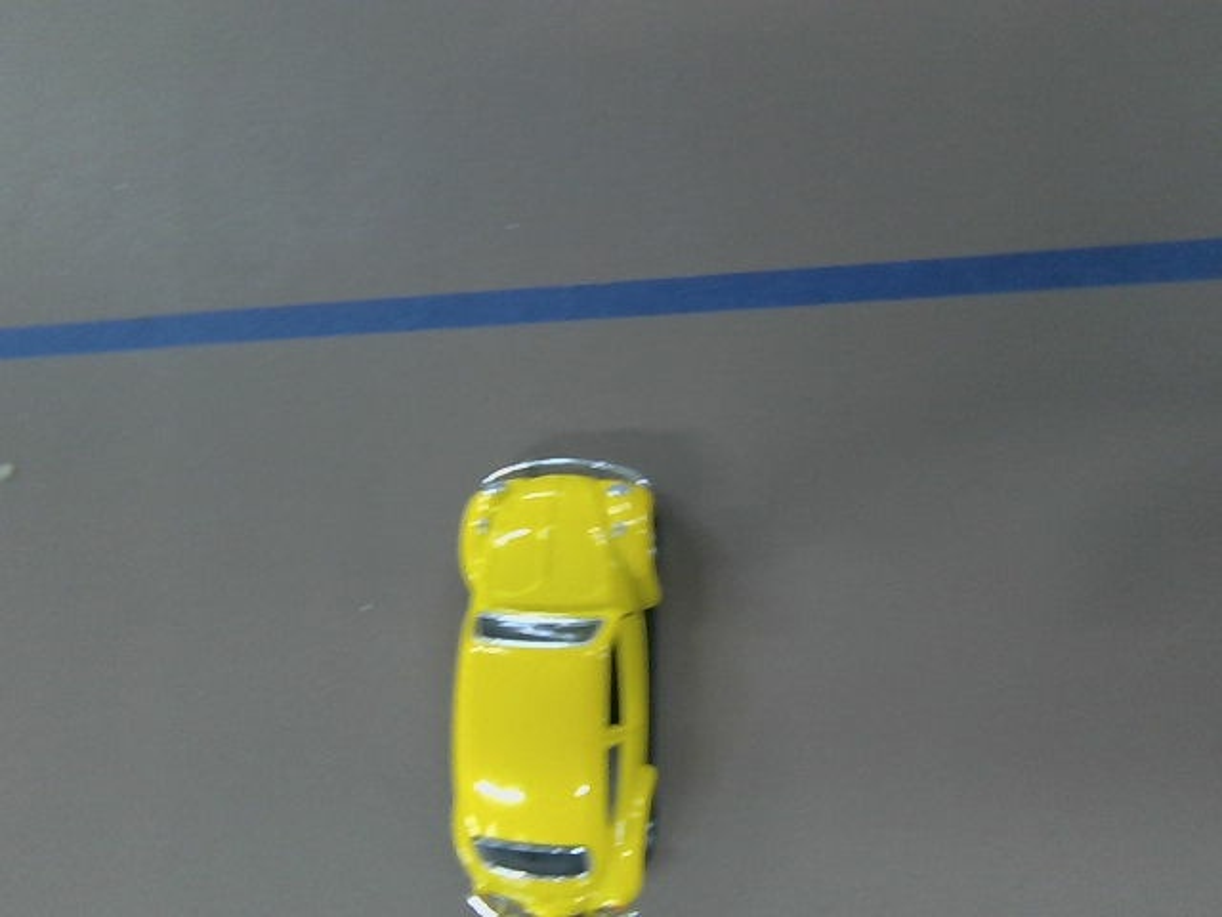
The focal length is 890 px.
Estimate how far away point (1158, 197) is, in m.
0.218
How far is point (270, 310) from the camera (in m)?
0.258
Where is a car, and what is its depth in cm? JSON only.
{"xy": [554, 774], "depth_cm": 19.3}
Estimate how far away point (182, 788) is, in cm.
24.6
